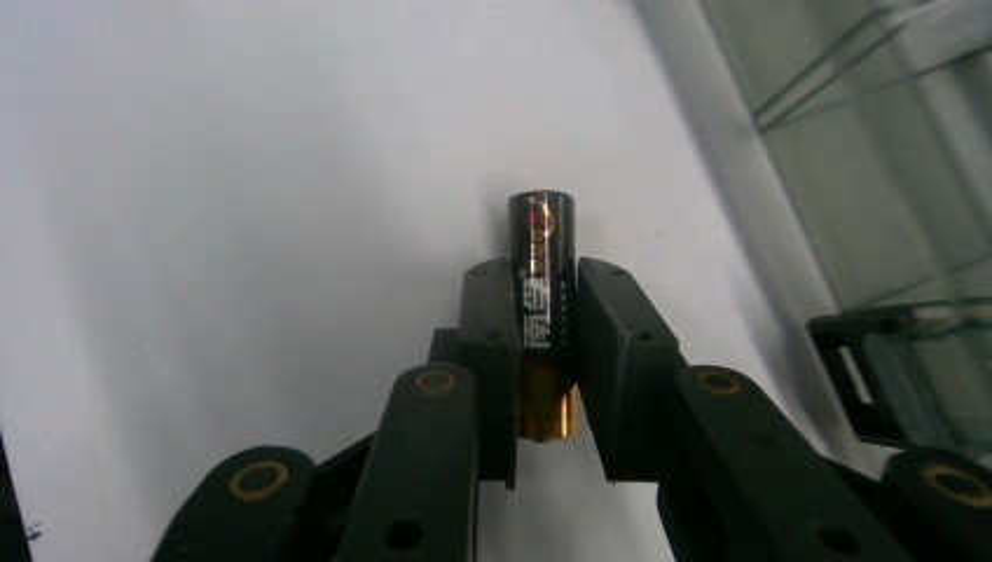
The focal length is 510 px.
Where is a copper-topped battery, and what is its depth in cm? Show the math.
Pixel: (541, 209)
Edge pixels: (542, 192), (545, 438)
Span in pixels = √((545 − 542)² + (438 − 192)²) = 246 px
Actual span ≈ 4.5 cm
Distance = focal length × actual span ÷ span in pixels = 510 × 4.5 ÷ 246 = 9.3 cm
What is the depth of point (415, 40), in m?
0.125
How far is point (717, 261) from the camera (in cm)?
11.9
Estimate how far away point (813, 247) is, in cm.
11.7
